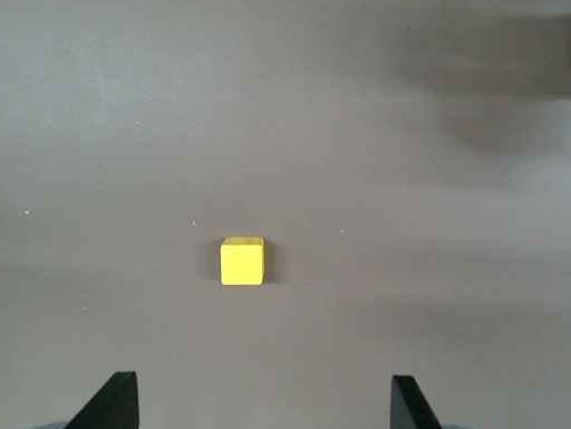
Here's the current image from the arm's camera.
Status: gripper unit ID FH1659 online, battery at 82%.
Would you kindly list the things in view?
A yellow block, two black gripper fingers and a grey surface.
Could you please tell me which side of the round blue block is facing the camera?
The block is actually yellow and square-sided.
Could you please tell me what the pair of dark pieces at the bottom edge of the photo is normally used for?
They look like gripper fingers, which are normally used for grasping and holding objects.
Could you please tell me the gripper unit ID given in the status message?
FH1659
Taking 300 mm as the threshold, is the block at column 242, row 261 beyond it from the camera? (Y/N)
Y
